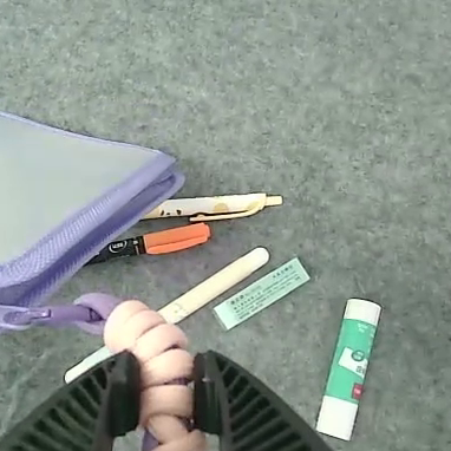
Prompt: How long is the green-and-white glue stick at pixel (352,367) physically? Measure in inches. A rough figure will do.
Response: 3 in

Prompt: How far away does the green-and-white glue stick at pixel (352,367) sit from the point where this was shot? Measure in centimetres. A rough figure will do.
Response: 31 cm

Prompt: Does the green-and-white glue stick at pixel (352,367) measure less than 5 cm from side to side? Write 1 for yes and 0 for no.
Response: 1

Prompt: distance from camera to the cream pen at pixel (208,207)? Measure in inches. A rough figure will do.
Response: 13 in

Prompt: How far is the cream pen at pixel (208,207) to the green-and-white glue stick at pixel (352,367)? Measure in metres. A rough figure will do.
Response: 0.13 m

